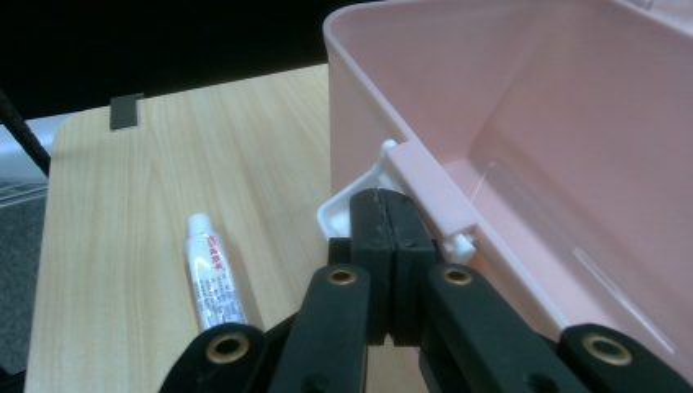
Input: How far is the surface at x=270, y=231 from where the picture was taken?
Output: Around 23.3 cm.
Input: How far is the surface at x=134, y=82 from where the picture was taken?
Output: Around 97.1 cm.
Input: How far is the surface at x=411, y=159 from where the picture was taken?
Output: Around 8.3 cm.
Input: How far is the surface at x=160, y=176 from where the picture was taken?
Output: Around 26.0 cm.
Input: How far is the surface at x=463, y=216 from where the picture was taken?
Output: Around 7.5 cm.
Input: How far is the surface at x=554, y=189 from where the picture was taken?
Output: Around 24.8 cm.
